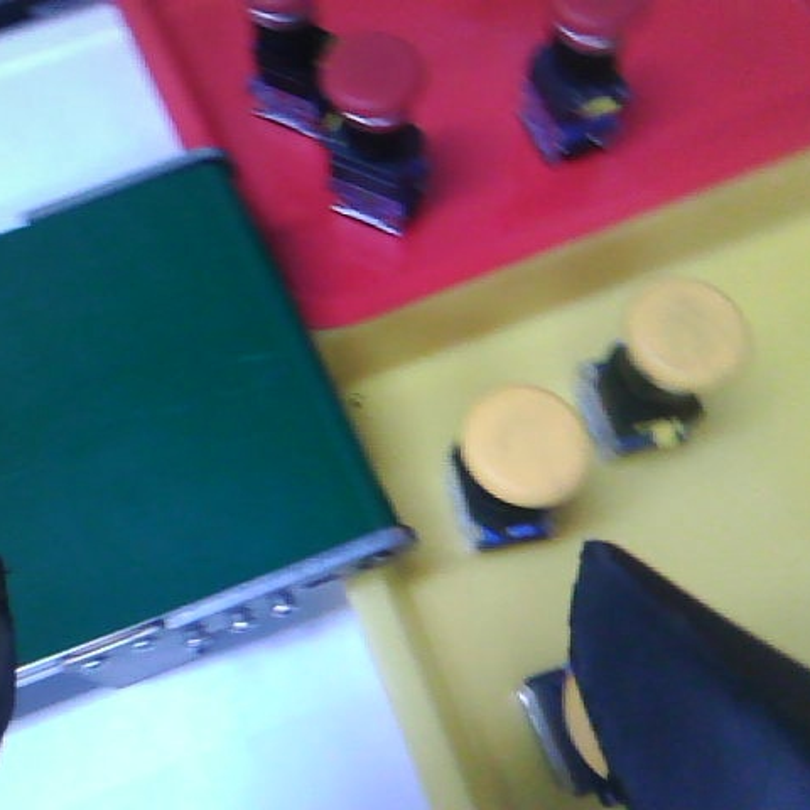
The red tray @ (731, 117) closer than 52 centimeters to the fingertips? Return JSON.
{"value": true}
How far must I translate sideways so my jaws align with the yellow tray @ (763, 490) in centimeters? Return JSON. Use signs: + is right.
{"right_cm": 17.5}
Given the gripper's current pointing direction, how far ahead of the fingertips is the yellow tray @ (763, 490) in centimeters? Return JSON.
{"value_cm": 18.6}
